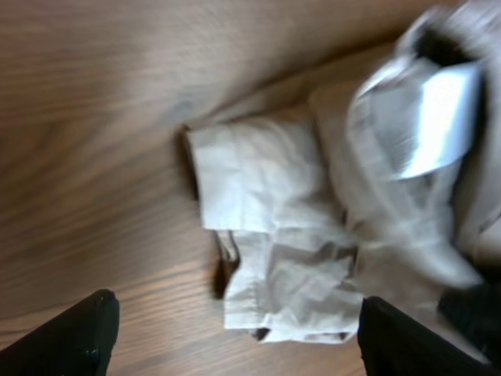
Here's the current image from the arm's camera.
Report the depth value at the beige cloth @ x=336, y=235. Use centimeters. Round it. Answer: It's 27 cm away.
How far must I translate sideways so my jaws align with the beige cloth? Use centimeters. Round it. Answer: Around 8 cm right.
